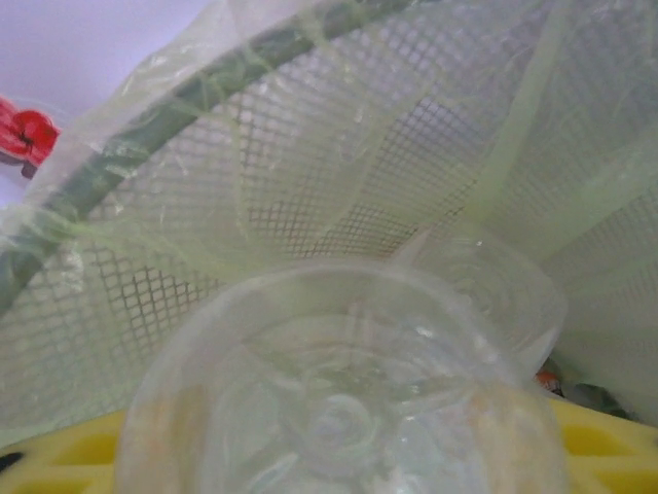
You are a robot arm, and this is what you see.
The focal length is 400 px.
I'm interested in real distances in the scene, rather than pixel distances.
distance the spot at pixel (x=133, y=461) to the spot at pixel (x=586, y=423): 0.076 meters
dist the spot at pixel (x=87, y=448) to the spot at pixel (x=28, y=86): 0.350 meters
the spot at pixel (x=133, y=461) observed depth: 0.062 meters
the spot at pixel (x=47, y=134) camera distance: 0.355 meters
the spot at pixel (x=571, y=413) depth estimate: 0.072 meters
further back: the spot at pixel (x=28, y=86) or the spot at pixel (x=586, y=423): the spot at pixel (x=28, y=86)
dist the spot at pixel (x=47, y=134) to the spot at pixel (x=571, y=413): 0.432 meters
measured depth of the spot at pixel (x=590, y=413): 0.073 meters
